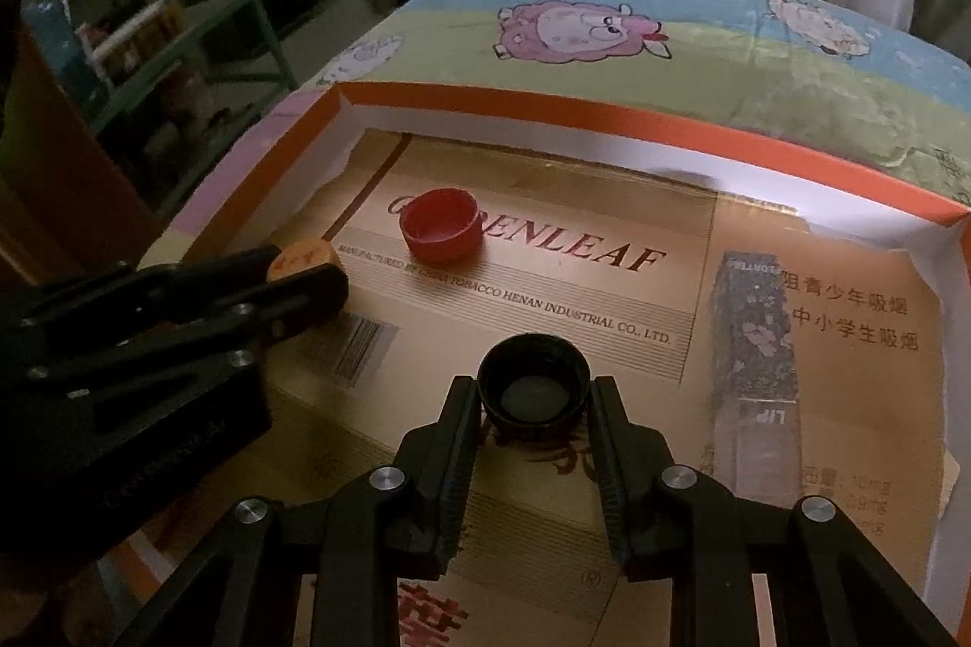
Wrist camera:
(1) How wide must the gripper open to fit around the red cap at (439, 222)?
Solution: approximately 3.0 cm
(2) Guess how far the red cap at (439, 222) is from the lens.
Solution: approximately 17.1 cm
